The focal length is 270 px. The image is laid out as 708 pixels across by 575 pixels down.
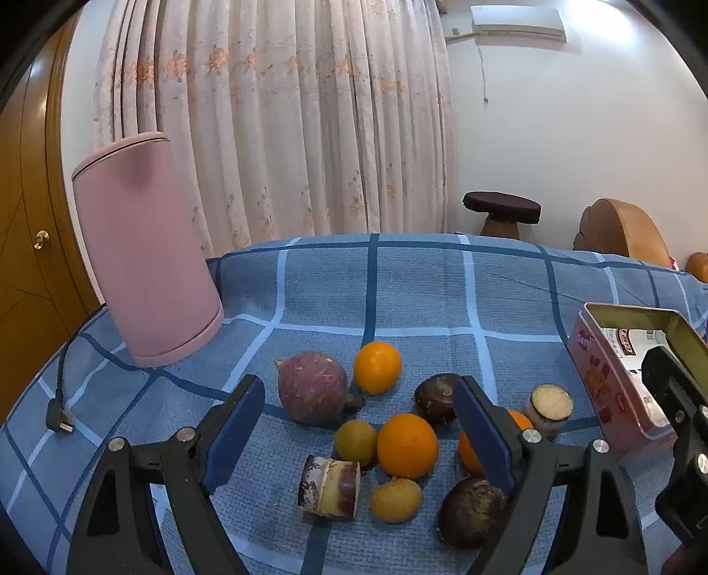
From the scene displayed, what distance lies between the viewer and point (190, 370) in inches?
8.71

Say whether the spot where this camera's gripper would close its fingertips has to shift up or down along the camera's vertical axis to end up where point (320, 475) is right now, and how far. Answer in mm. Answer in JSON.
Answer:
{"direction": "down", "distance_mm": 49}

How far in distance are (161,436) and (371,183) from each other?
140.9cm

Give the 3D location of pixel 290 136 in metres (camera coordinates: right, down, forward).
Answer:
(-0.267, -0.684, 0.930)

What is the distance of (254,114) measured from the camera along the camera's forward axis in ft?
2.543

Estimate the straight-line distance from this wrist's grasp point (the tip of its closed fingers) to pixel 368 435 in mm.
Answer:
43

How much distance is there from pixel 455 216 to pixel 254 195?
6.568ft

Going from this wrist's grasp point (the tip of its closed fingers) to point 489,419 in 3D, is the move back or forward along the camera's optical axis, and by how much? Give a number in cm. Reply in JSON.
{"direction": "back", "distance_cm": 5.2}

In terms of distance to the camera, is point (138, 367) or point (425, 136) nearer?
point (138, 367)

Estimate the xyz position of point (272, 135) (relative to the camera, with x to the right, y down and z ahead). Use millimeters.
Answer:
(-335, -677, 899)

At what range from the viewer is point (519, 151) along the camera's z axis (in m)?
1.745

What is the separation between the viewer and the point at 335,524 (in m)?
0.112

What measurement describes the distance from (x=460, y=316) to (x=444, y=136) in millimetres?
2172

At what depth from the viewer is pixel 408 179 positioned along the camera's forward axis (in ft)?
5.422

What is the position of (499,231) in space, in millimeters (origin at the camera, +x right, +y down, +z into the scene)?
(1056, -544, 1757)

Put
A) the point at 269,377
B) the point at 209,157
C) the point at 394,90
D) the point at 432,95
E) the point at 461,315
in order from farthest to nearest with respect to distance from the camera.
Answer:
the point at 432,95, the point at 394,90, the point at 209,157, the point at 461,315, the point at 269,377

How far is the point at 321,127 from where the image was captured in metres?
1.042

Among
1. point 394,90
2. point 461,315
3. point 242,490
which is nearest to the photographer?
point 242,490

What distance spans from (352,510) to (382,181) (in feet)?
4.994

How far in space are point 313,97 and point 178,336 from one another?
116.6 cm

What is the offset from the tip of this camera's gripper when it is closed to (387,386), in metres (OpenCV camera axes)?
(0.023, 0.024, 0.058)

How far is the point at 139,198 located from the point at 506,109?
2.569 metres

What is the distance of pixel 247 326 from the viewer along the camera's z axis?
27.3 cm

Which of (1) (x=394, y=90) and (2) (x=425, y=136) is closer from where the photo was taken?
(1) (x=394, y=90)

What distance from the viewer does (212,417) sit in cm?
7.8

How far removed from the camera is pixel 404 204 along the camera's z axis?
172.5 centimetres

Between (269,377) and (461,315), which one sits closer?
(269,377)
